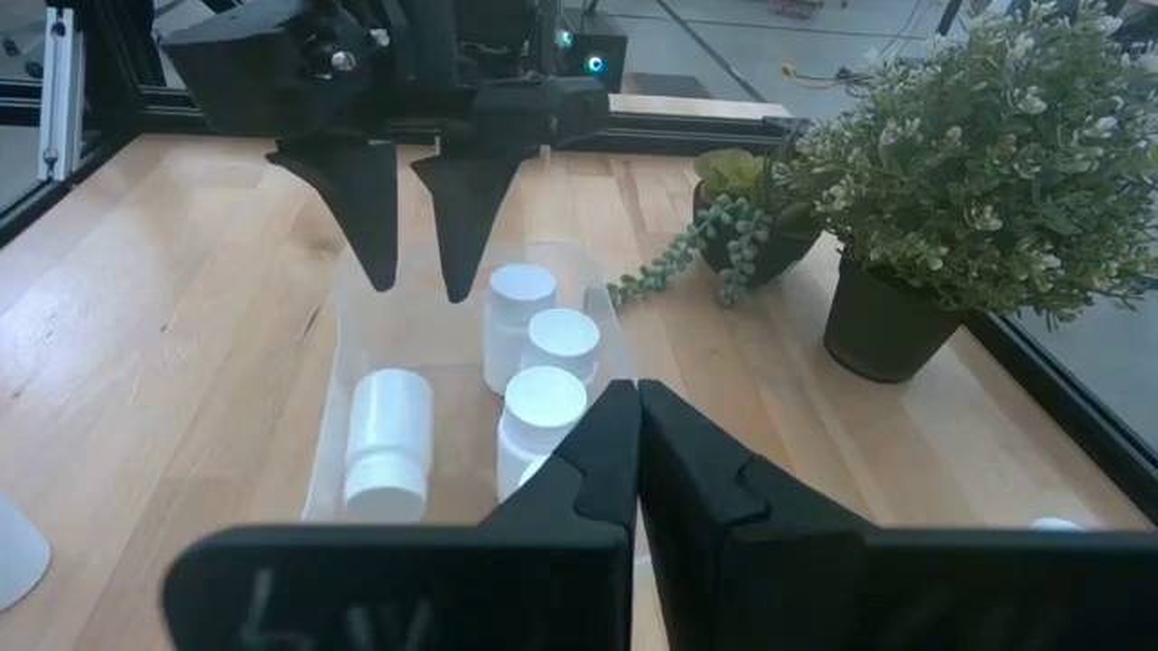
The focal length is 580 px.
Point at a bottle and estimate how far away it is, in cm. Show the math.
Pixel: (391, 409)
Edges: (348, 443), (432, 448)
Apparent size = sqrt((432 - 348)^2 + (448 - 443)^2) = 84 px
Real size: about 3.7 cm
Depth = focal length * real size / apparent size = 580 * 3.7 / 84 = 25.5 cm
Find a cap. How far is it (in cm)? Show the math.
Pixel: (384, 478)
Edges: (344, 488), (426, 488)
Apparent size = 426 - 344 = 82 px
Real size: about 3.4 cm
Depth = focal length * real size / apparent size = 580 * 3.4 / 82 = 24.0 cm
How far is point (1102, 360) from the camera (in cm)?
39.7
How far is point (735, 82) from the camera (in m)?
3.29
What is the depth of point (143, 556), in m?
0.25
